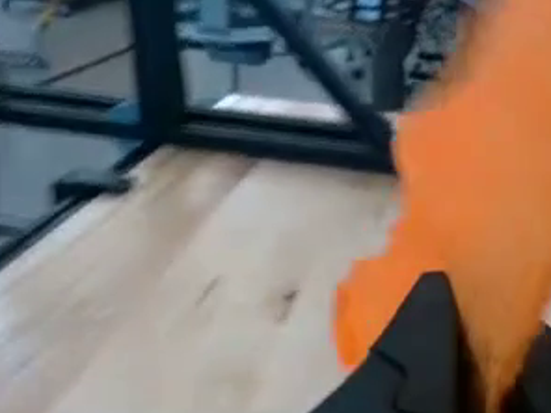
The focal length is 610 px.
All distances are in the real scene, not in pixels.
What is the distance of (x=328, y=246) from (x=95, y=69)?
10.340 feet

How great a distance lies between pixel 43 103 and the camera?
2.124ft

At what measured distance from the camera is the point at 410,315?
83 mm

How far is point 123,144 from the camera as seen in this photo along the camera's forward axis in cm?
60.5

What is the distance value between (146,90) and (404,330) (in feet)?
1.76

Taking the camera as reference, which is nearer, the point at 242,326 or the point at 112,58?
the point at 242,326

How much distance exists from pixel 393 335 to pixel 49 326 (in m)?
0.32

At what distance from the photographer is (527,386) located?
6.2 cm

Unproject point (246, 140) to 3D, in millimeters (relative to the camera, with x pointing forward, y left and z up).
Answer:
(584, 24, 62)

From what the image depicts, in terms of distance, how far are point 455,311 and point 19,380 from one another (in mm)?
290

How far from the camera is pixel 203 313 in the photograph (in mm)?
369

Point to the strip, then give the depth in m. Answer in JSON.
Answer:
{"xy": [475, 361], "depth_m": 0.079}

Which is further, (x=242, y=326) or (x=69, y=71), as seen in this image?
(x=69, y=71)

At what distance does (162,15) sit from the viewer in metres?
0.55

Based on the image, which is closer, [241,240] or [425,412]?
[425,412]

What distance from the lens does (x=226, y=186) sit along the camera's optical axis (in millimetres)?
525

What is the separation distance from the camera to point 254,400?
0.996ft

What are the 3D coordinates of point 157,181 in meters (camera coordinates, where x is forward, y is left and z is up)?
(0.532, 0.095, 0.021)
